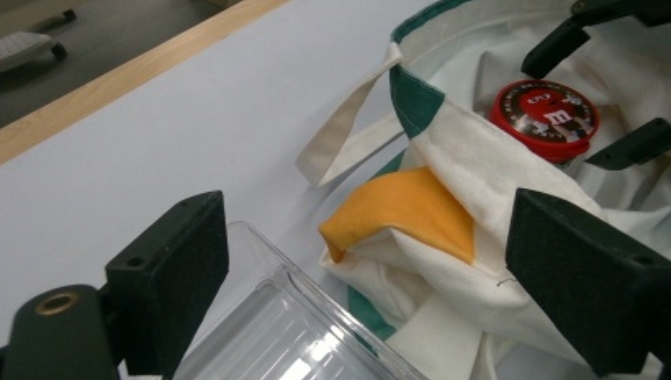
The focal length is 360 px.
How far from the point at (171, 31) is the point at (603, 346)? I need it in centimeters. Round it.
188 cm
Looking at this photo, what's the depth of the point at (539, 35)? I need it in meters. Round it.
0.28 m
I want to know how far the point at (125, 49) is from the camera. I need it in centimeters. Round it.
153 cm
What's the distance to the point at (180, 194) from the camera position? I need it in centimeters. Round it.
30 cm
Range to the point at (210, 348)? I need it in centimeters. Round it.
23 cm
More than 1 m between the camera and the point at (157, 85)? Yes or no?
no
